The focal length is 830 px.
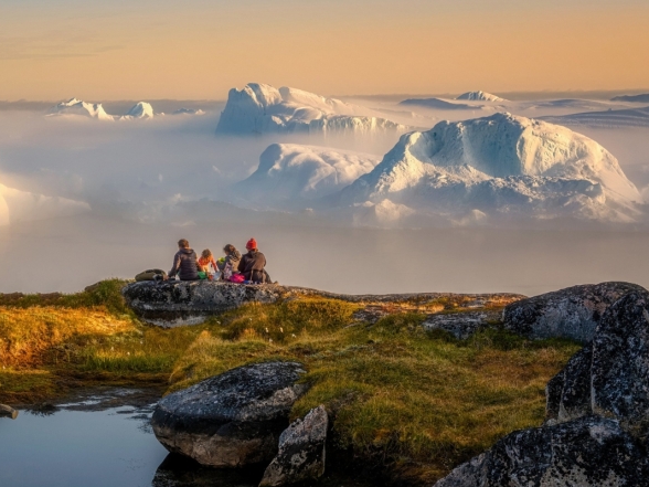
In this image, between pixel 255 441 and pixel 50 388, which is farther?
pixel 50 388

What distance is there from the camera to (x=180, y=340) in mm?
32628

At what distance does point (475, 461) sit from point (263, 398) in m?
6.45

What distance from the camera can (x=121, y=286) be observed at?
37528 millimetres

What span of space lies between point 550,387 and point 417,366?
7.82 m

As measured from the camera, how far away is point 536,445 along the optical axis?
12.6 metres

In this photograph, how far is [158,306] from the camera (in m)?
36.2

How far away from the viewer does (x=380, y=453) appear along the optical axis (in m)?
17.6

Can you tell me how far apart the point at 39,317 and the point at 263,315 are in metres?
8.62

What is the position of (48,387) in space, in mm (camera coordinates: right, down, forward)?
(-8523, 4424, 25363)

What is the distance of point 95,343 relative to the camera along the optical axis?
3057 cm

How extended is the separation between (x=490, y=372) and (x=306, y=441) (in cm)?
791

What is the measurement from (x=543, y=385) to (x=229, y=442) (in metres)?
8.02

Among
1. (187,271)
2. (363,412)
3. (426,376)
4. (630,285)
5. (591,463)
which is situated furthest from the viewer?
(187,271)

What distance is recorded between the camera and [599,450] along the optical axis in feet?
40.3

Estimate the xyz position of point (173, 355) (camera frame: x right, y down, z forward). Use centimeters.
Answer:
(-548, 406, 2999)

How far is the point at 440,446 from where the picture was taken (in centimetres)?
1725

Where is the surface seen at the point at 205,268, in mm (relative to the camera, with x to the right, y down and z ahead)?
(-5699, 1221, 39597)

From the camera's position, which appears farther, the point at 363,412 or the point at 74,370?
the point at 74,370

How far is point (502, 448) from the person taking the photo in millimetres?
13031

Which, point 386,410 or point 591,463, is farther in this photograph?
point 386,410

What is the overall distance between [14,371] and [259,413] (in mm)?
11307

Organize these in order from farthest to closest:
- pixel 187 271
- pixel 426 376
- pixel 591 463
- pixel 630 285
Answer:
pixel 187 271 → pixel 630 285 → pixel 426 376 → pixel 591 463
